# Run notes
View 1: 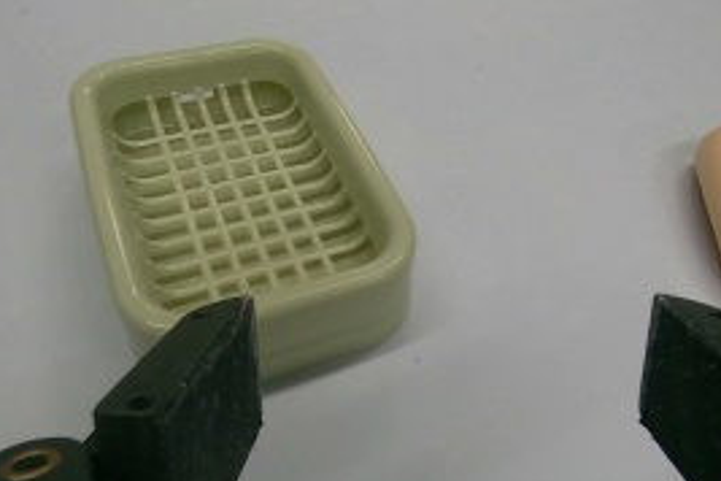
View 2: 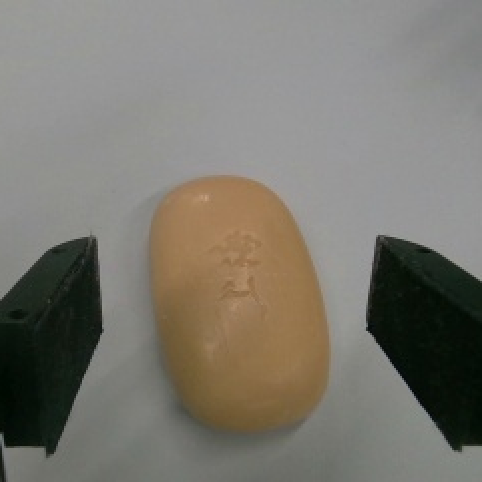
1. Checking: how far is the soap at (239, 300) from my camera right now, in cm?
13.9 cm
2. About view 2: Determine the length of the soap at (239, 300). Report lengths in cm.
8.9 cm
